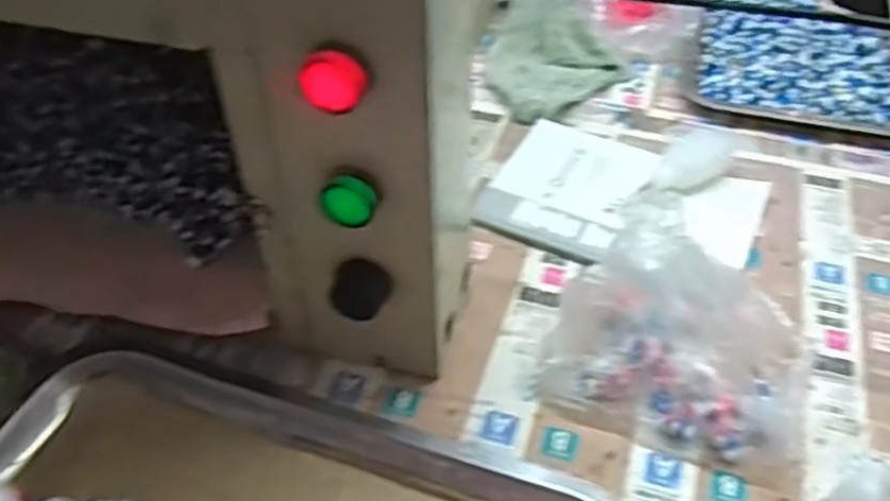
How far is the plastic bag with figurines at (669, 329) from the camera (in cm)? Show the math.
Edges: (562, 294), (804, 394)
True size ≈ 15.2 cm
Size in the image = √((804 − 562)² + (394 − 294)²) = 262 px
Focal length ≈ 780 px
Depth = focal length × true size ÷ size in the image = 780 × 15.2 ÷ 262 = 45.3 cm
